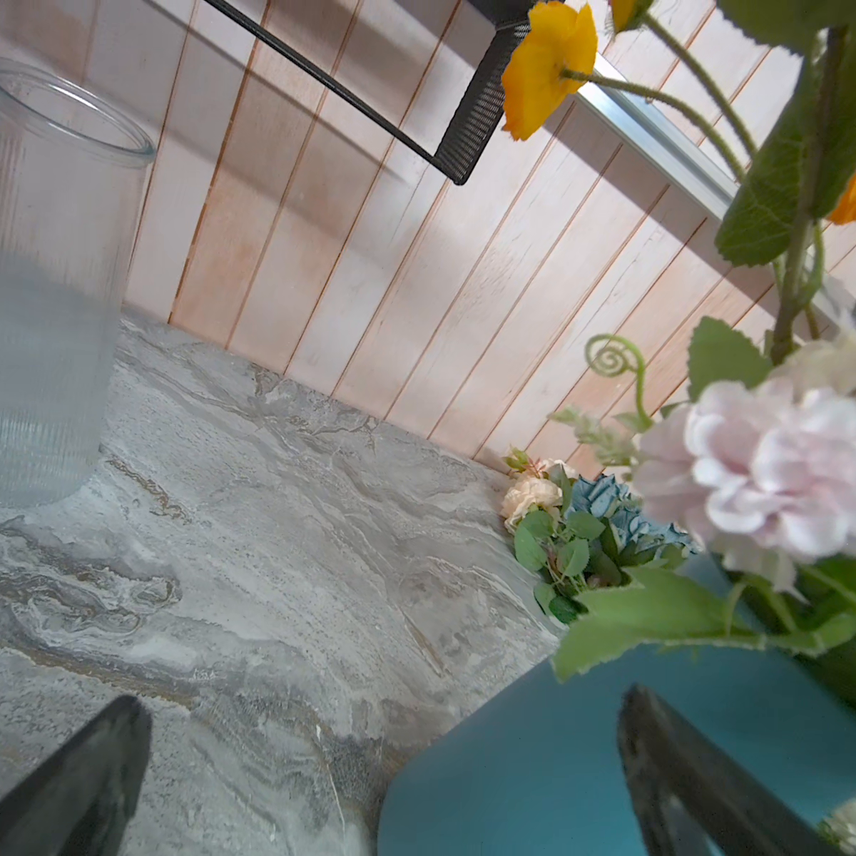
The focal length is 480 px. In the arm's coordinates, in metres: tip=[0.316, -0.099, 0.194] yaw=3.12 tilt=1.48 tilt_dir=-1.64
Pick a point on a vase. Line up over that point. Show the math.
Vase: at (58, 162)
Where the gripper would land: below the picture
Error right in the picture ≈ -0.150 m
Error up in the picture ≈ 0.168 m
Picture right, in the arm's axes = (cos(yaw), sin(yaw)) = (cos(3.12), sin(3.12)) = (-1.000, 0.022)
Picture up, in the arm's axes = (-sin(yaw), cos(yaw)) = (-0.022, -1.000)
Move = error right * picture right + error up * picture up = -0.150 * (-1.000, 0.022) + 0.168 * (-0.022, -1.000) = (0.146, -0.171) m
Goal = tip + move = (0.316, -0.099) + (0.146, -0.171) = (0.462, -0.270) m
Distance to move = sqrt(0.146^2 + (-0.171)^2) = 0.225 m
Lined up before the move (within 0.02 m)? 0.225 >= 0.02, so no
